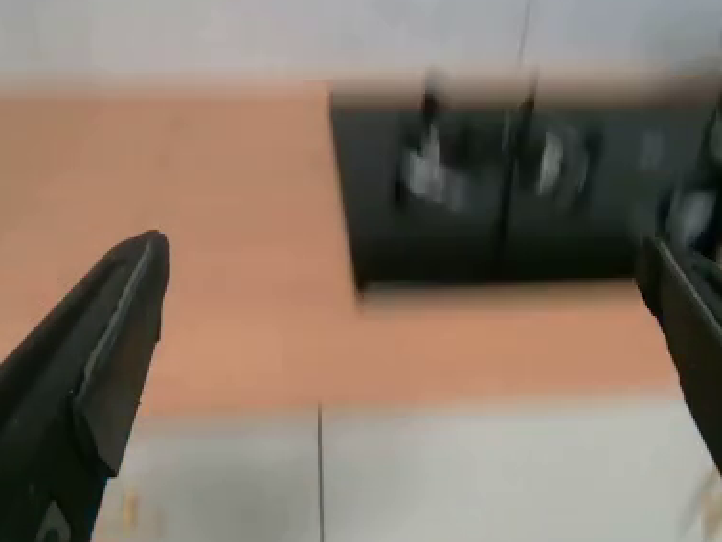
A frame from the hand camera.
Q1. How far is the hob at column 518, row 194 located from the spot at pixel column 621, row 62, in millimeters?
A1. approximately 432 millimeters

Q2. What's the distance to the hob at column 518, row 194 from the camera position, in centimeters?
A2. approximately 61 centimeters

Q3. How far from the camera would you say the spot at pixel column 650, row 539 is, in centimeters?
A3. approximately 71 centimeters

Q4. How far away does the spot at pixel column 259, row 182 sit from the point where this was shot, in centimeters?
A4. approximately 62 centimeters

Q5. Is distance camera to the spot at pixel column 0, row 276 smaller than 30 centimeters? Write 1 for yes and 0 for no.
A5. 0

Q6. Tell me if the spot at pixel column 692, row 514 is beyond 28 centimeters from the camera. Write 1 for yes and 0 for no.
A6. 1

